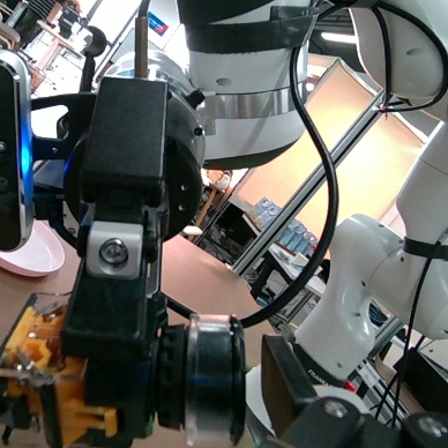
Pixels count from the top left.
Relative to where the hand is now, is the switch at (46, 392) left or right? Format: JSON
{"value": "left"}
